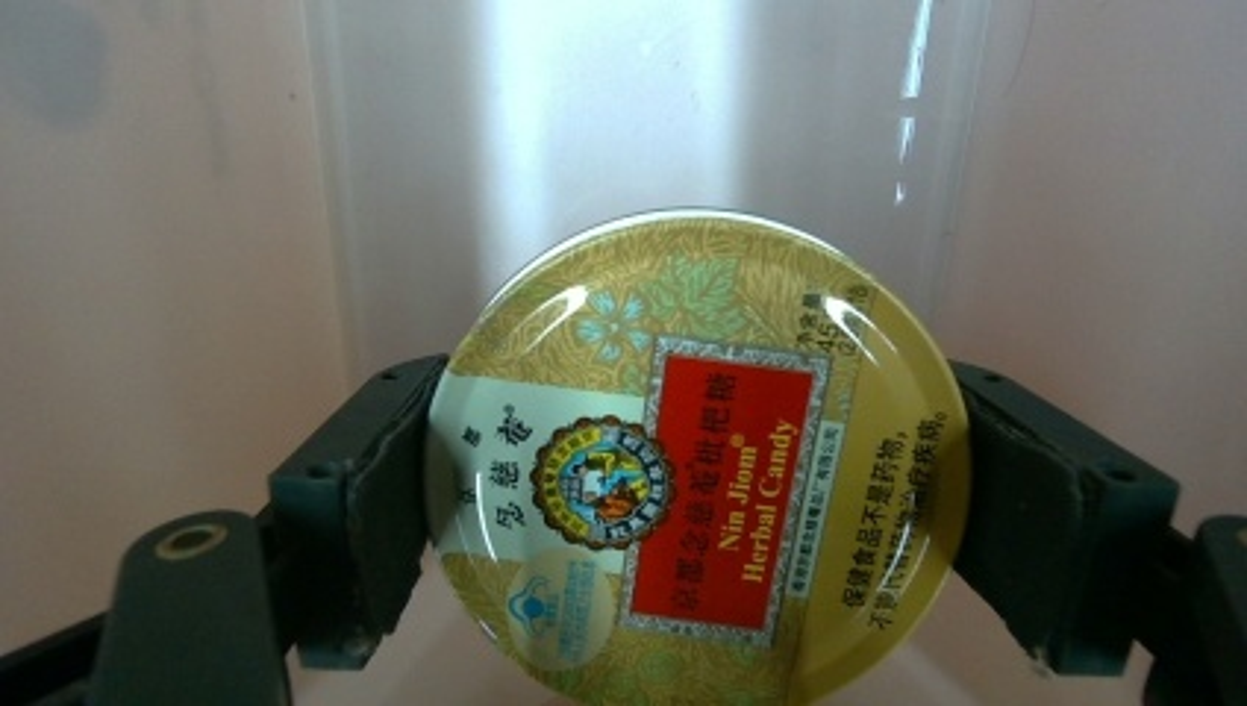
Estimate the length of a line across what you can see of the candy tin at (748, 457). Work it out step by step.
True size ≈ 5.9 cm
Edge pixels: (427, 457), (966, 457)
Apparent size = 966 - 427 = 539 px
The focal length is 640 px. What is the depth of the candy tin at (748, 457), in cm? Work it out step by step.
Distance = focal length · true size / apparent size = 640 · 5.9 / 539 = 7.0 cm
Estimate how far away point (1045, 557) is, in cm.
6.0
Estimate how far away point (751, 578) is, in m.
0.071
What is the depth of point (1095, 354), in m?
0.157
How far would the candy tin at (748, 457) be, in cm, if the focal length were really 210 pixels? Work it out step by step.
Distance = focal length · true size / apparent size = 210 · 5.9 / 539 = 2.3 cm
